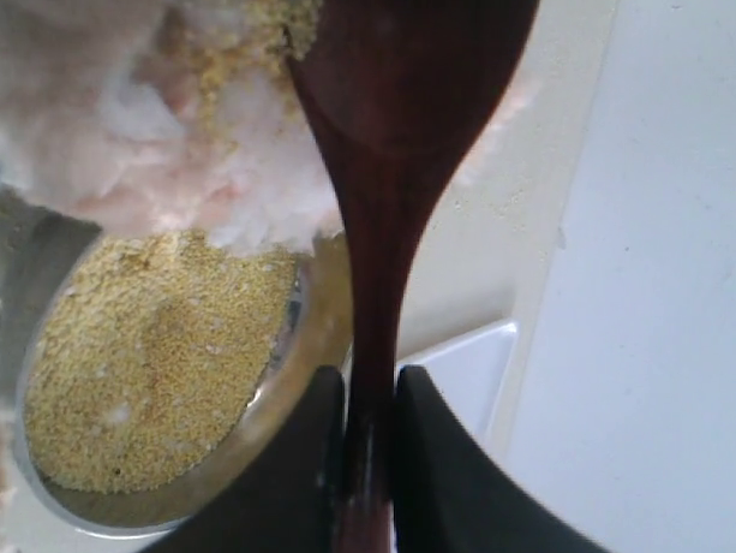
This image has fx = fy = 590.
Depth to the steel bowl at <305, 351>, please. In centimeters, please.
27 cm

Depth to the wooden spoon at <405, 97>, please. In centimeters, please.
10 cm

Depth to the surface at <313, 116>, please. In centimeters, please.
10 cm

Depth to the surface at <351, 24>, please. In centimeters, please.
9 cm

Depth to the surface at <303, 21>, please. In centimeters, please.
9 cm

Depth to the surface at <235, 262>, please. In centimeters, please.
22 cm

